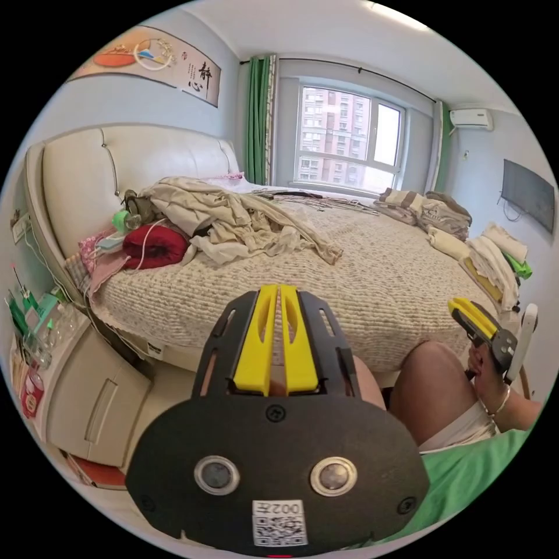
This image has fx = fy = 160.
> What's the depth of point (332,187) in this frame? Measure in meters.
2.28 m
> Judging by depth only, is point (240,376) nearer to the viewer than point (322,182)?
yes
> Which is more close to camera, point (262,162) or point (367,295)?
point (367,295)
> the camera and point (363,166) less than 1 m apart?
no
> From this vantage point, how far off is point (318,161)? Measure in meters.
2.19 m
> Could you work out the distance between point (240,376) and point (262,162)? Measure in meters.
2.70 m
